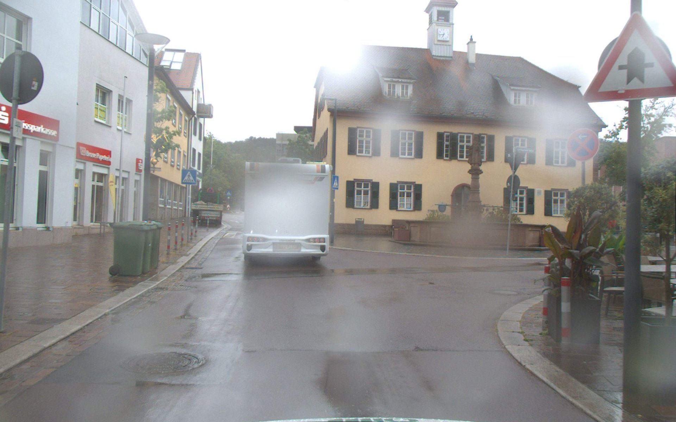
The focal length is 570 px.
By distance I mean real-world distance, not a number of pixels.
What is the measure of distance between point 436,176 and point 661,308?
28842mm

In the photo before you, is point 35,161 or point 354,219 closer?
point 35,161

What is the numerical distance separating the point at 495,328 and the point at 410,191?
27.5m

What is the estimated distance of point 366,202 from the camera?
1357 inches

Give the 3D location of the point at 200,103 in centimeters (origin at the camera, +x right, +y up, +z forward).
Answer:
(-1509, 1044, 5994)

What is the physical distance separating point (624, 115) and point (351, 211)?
24709 mm

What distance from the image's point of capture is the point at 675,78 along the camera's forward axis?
4766 millimetres

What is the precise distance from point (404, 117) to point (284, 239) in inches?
850

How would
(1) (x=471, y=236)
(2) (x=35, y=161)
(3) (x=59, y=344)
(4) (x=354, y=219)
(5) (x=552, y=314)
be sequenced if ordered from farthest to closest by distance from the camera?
(4) (x=354, y=219) > (1) (x=471, y=236) > (2) (x=35, y=161) > (5) (x=552, y=314) > (3) (x=59, y=344)

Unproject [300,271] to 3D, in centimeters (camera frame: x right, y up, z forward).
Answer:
(-110, -153, 1435)

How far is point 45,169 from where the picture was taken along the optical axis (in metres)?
18.4

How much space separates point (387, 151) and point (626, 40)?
29695mm

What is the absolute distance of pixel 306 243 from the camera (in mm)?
14493

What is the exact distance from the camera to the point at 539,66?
5.11m

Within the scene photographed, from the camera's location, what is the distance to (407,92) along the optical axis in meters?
36.1

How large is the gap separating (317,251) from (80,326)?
26.0ft

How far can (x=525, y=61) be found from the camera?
5252mm

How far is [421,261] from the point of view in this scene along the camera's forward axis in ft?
55.2

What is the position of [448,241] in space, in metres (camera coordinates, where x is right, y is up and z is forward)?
(4.43, -1.39, 24.10)

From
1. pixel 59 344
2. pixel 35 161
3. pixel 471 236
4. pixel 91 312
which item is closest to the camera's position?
pixel 59 344

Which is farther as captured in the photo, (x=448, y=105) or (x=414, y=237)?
(x=448, y=105)

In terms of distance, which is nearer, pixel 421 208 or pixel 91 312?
pixel 91 312

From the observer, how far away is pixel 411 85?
3605 centimetres
